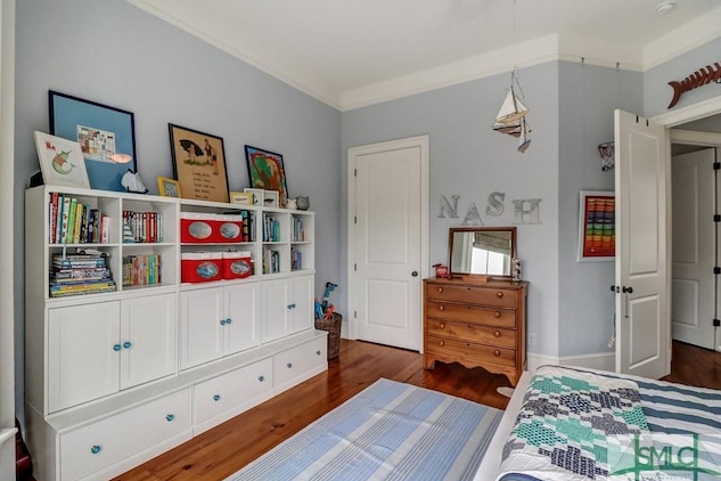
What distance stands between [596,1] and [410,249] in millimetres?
2519

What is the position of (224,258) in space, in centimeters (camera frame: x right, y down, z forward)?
(-99, 13, 248)

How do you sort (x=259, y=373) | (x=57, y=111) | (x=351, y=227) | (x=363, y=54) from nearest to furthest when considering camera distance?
(x=57, y=111) < (x=259, y=373) < (x=363, y=54) < (x=351, y=227)

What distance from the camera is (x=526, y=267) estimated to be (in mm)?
3130

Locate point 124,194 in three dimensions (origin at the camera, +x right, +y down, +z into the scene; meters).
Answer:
(-1.37, -0.27, 1.97)

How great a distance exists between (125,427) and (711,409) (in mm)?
2699

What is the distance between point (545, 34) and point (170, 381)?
12.9 feet

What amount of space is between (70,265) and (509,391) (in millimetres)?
3087

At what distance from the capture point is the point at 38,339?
1.71 m

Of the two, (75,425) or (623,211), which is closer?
(75,425)

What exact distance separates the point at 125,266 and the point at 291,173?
5.99 ft

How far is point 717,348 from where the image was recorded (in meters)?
3.74

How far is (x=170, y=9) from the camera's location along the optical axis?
246 centimetres

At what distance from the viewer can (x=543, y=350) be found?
10.0ft

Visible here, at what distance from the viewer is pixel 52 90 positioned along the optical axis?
6.37 ft

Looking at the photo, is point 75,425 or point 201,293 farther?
point 201,293

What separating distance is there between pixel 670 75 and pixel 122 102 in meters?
4.34

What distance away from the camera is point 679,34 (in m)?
2.81

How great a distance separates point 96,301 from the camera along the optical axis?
1.81 meters

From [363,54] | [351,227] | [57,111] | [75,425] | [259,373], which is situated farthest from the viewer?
[351,227]

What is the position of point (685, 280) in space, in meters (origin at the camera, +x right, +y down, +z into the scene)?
(3.89, 0.48, 4.07)

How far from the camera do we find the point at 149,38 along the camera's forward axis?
238 centimetres

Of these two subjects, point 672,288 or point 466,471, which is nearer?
point 466,471
